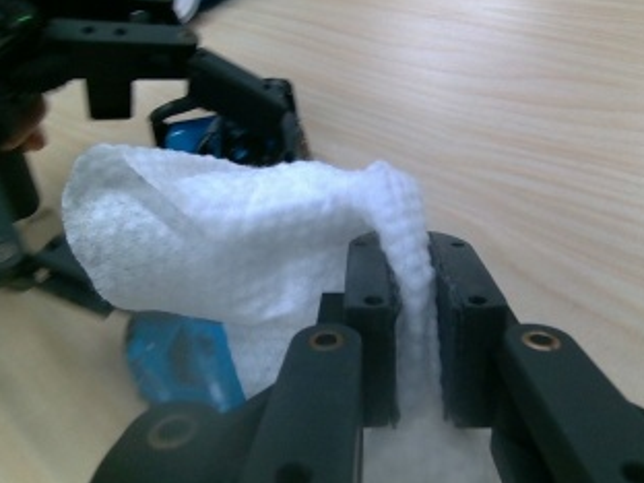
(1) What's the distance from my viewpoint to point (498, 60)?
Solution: Approx. 23.3 cm
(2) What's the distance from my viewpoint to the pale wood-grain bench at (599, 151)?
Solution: Approx. 18.1 cm
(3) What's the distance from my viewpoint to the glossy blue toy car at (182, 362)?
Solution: Approx. 14.7 cm
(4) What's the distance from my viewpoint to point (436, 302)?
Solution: Approx. 7.9 cm
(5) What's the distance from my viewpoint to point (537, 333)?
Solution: Approx. 6.2 cm
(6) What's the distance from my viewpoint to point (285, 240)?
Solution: Approx. 9.7 cm
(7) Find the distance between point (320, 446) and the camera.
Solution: Approx. 4.5 cm
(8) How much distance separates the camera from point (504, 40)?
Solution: Approx. 24.3 cm
